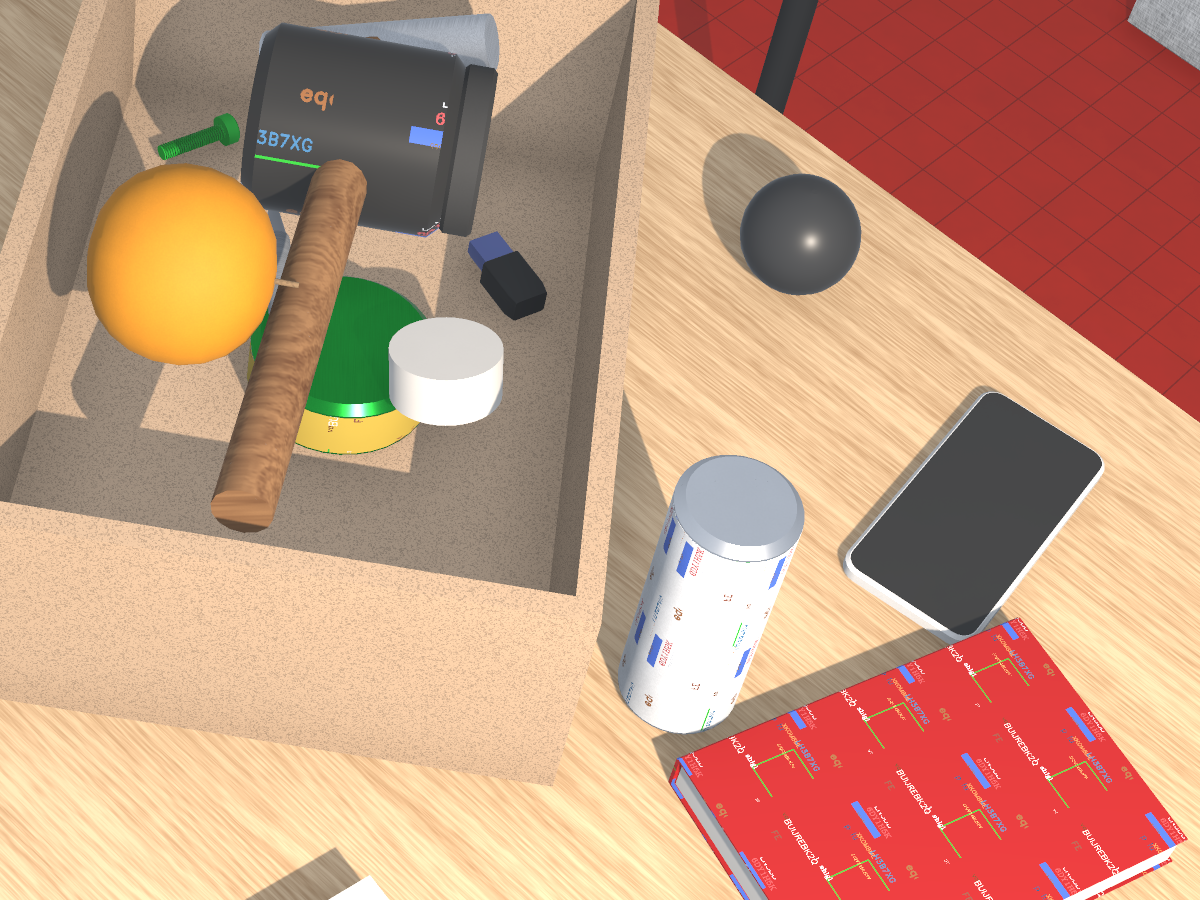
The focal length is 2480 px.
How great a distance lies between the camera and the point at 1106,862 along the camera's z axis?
1.037 m

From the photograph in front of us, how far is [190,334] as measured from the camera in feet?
3.295

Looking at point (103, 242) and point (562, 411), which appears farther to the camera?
point (562, 411)

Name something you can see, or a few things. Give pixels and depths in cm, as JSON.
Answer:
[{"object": "ball", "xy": [800, 234], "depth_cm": 119.6}, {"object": "jar", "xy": [370, 125], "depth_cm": 109.0}]

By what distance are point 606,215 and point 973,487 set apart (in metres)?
0.217

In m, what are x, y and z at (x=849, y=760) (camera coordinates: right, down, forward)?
(0.106, 0.131, 1.047)

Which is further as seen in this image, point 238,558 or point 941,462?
point 941,462

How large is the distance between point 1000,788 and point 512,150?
0.424m

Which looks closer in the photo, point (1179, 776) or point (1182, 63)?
point (1179, 776)

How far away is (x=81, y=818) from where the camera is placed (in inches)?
38.97

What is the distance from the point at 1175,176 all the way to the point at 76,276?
1.512 metres

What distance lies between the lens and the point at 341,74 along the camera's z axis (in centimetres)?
109.4

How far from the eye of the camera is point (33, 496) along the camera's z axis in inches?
42.55

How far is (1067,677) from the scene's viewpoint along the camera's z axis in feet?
3.673

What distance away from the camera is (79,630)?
0.976m

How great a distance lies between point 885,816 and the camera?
103.2 cm

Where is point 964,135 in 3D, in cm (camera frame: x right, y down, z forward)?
(35.5, -30.6, 241.1)

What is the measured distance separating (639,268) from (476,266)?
8.3cm
